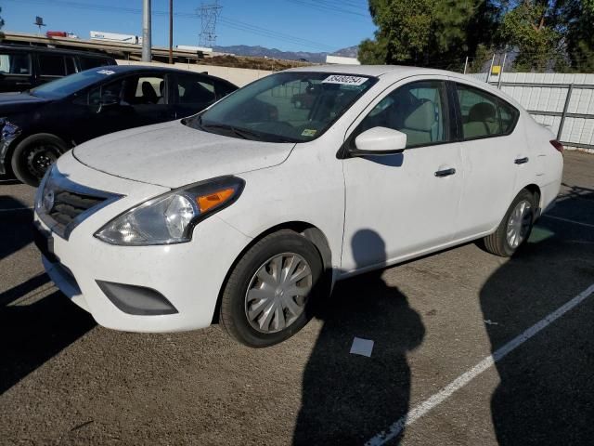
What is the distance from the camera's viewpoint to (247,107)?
12.7 ft

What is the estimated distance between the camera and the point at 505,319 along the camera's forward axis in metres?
3.67

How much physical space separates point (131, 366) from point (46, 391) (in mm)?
432

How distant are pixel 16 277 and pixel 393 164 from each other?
9.43ft

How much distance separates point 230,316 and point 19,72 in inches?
331

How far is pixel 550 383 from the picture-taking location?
289cm

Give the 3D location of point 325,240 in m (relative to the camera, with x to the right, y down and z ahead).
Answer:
(0.17, 0.11, 3.09)

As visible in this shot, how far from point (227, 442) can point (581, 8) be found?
1208 inches

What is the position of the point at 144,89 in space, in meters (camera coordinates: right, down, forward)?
(-2.09, -1.82, 6.90)

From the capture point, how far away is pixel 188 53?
51.8 meters

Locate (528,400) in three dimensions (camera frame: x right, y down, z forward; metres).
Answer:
(1.25, 0.95, 2.71)

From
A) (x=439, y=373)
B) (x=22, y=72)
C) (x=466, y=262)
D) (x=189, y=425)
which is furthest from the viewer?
(x=22, y=72)

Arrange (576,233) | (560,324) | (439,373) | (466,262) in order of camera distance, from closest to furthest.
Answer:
(439,373)
(560,324)
(466,262)
(576,233)

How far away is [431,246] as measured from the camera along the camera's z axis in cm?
389

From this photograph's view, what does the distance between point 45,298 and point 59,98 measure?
3.81m

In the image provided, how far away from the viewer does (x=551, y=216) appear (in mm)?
6758

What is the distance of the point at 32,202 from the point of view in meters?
5.72

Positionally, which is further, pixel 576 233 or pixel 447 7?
pixel 447 7

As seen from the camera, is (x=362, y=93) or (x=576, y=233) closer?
(x=362, y=93)

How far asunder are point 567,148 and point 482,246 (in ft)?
37.9

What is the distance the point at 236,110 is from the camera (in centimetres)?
388

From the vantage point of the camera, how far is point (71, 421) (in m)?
2.35
